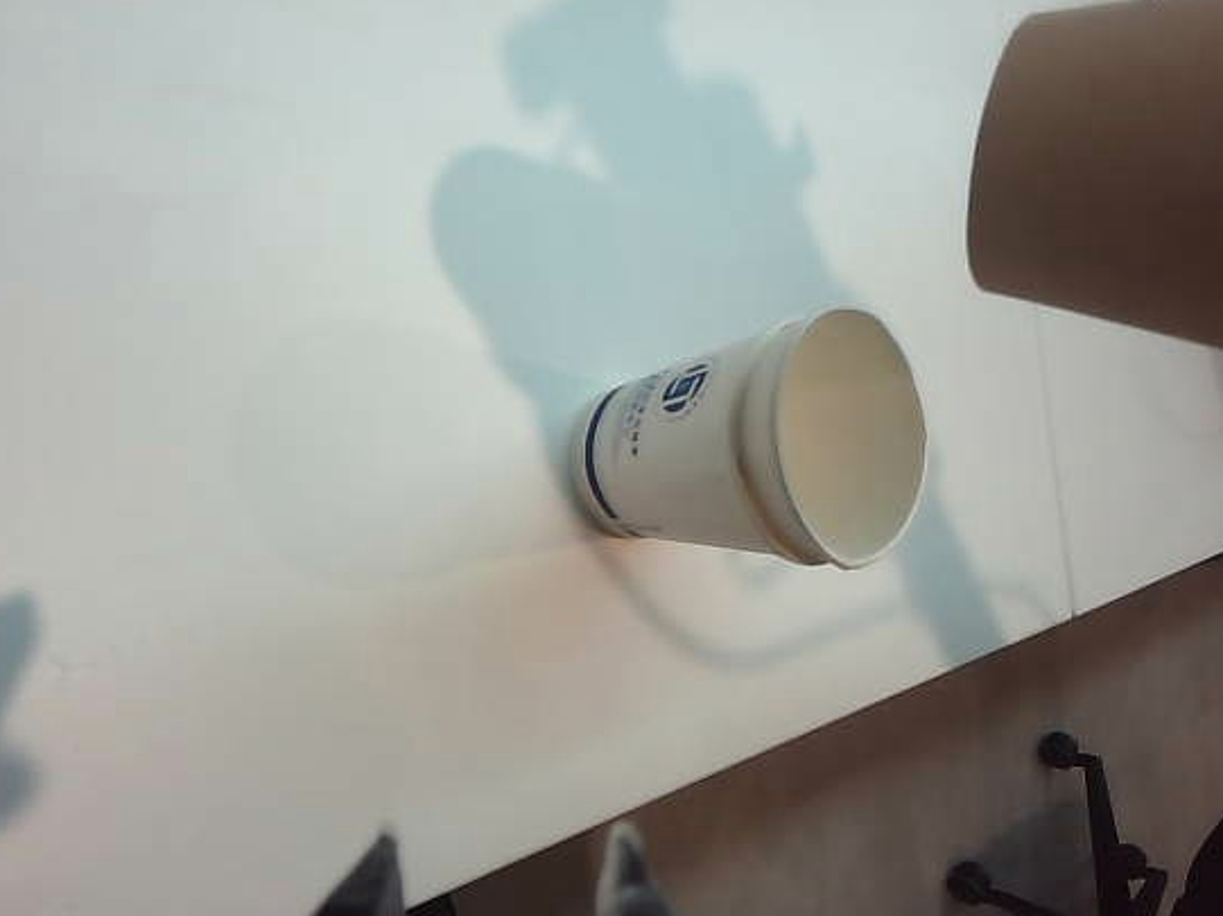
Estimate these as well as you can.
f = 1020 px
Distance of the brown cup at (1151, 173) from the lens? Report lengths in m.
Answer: About 0.169 meters
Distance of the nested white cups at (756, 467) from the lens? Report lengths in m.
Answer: About 0.281 meters
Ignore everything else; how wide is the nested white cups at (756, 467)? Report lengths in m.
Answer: About 0.066 meters
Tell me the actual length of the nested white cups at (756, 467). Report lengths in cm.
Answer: About 11.4 centimeters
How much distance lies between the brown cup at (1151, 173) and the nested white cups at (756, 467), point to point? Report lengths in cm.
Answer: About 13.1 centimeters
